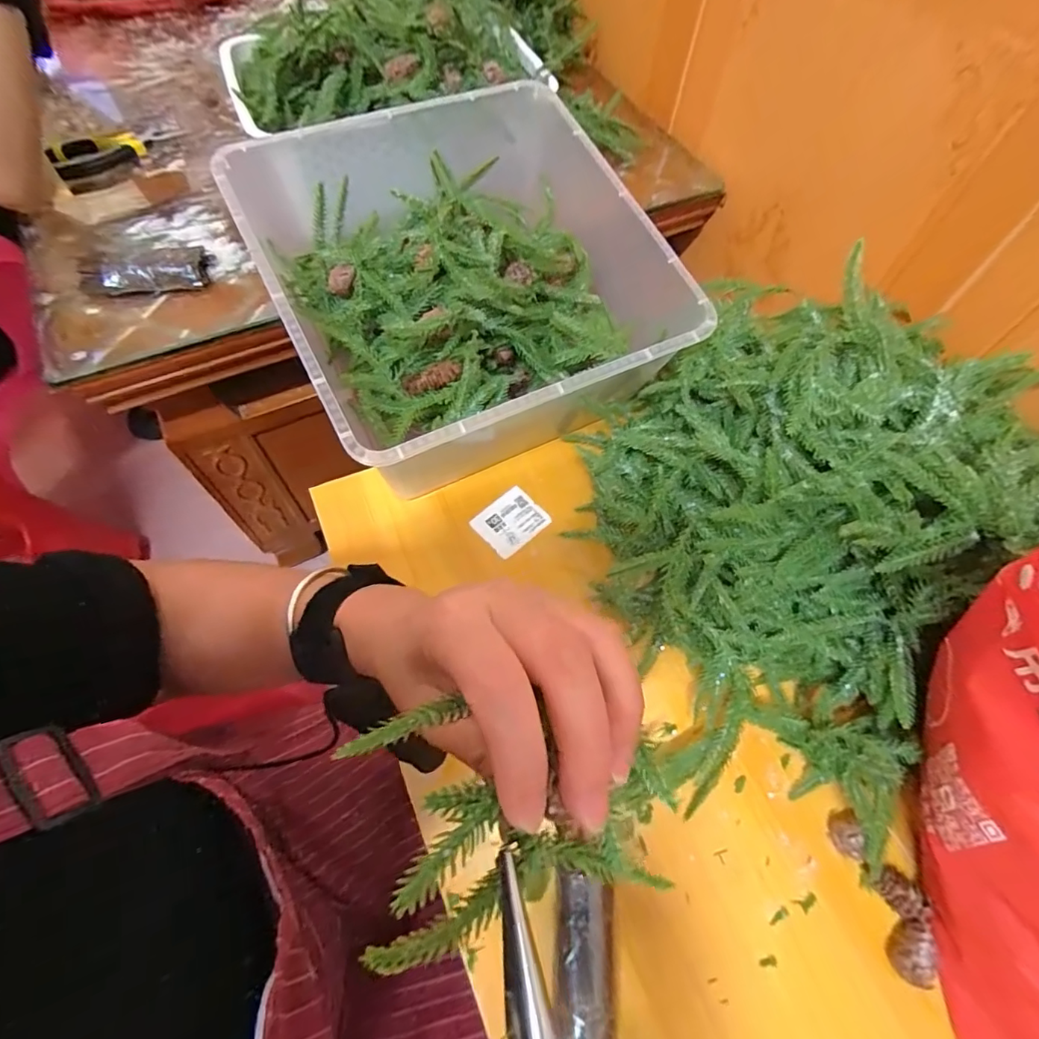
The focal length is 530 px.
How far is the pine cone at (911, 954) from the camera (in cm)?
32.8
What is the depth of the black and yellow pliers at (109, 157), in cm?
63.3
